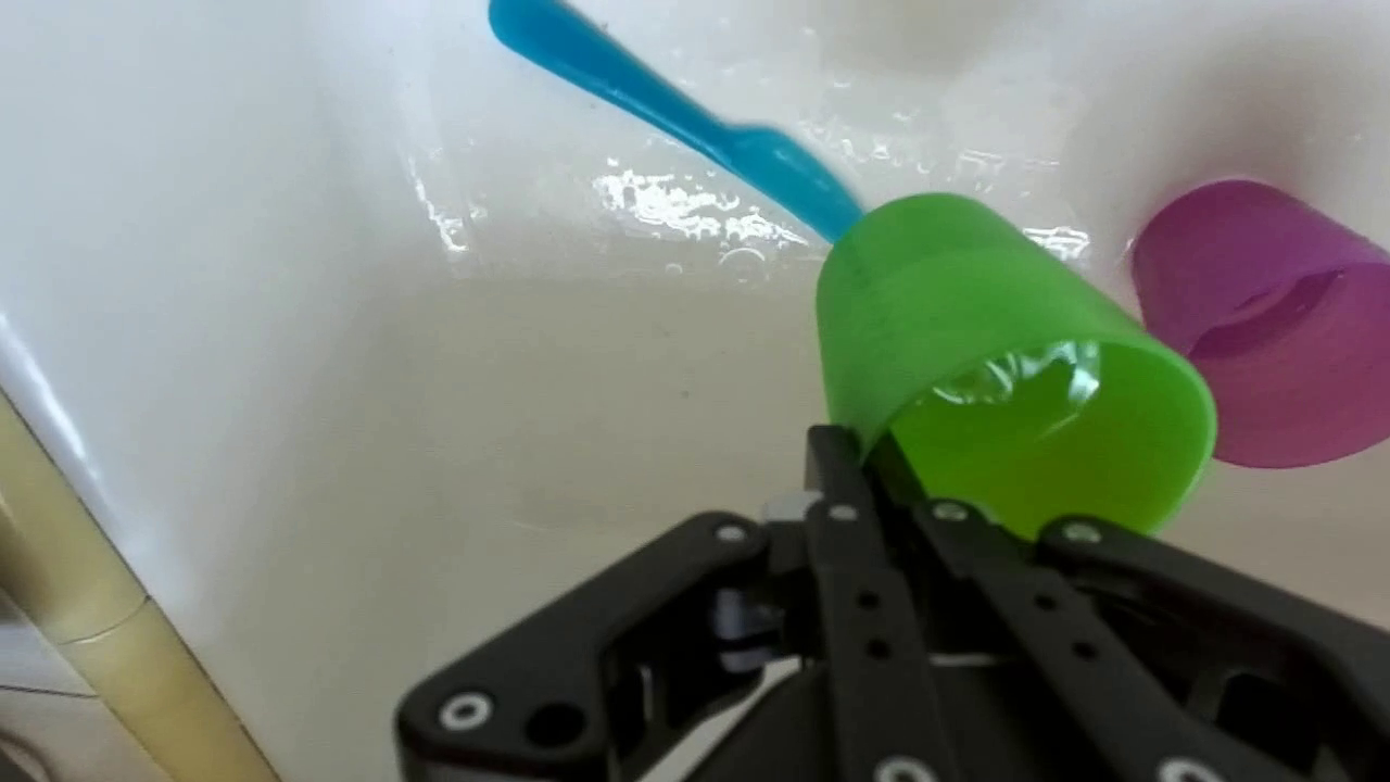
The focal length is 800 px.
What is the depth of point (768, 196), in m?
0.31
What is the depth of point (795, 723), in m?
0.09
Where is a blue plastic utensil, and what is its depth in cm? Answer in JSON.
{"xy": [605, 63], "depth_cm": 28.3}
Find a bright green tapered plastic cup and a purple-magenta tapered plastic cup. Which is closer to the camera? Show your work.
Bright green tapered plastic cup: at (1039, 405), depth ≈ 20.1 cm
Purple-magenta tapered plastic cup: at (1262, 284), depth ≈ 22.4 cm
Compare the depths: 20.1 < 22.4
Closer to the camera: bright green tapered plastic cup
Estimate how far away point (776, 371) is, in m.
0.36
